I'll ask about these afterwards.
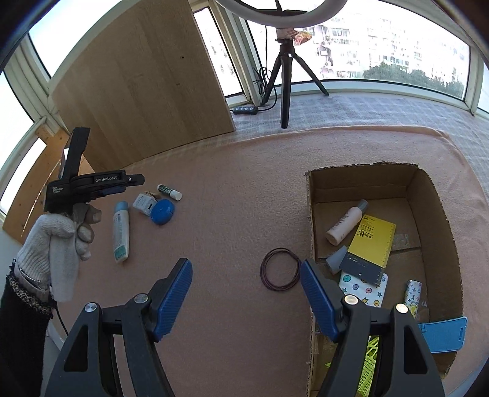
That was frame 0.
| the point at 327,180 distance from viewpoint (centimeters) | 21.1 |
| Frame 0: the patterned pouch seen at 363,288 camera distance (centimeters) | 14.9 |
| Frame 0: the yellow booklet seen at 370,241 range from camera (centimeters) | 18.1 |
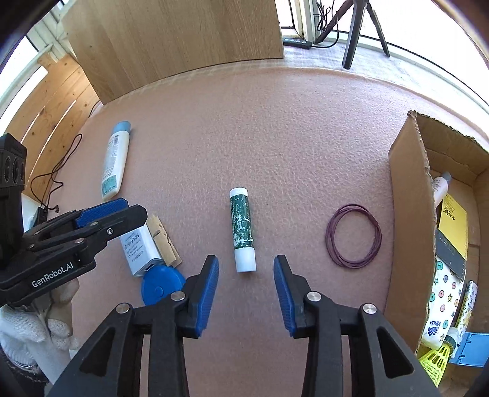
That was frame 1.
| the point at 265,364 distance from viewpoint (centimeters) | 11.7 |
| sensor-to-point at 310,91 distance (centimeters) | 20.4 |
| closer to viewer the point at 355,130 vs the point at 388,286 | point at 388,286 |
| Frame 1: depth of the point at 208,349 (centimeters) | 13.1 |
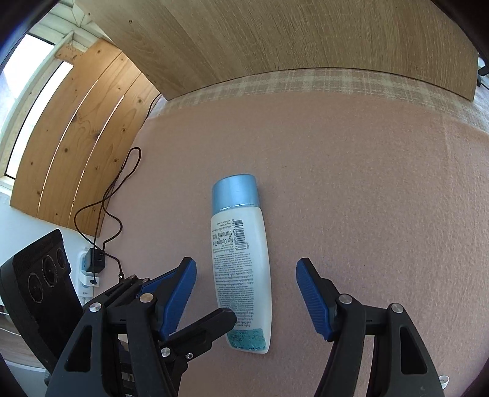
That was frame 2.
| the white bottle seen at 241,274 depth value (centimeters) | 12.9 |
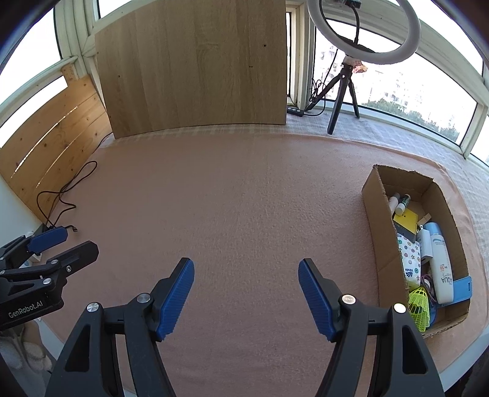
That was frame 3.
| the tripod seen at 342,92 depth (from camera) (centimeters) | 35.1 |
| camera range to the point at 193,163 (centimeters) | 36.4 |
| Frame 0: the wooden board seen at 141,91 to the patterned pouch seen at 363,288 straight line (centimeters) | 54.2 |
